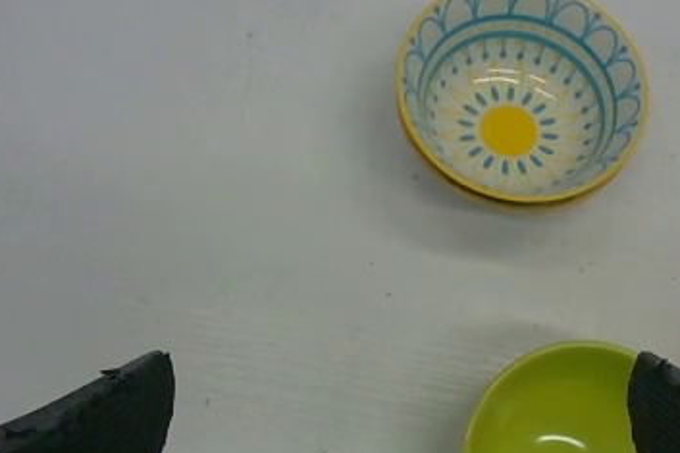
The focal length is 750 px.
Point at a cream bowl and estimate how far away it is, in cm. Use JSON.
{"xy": [521, 91], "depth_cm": 40.4}
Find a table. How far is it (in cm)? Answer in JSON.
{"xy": [95, 105], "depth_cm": 40.0}
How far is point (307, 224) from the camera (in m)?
0.393
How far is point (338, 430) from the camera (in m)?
0.367
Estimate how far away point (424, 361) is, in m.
0.380
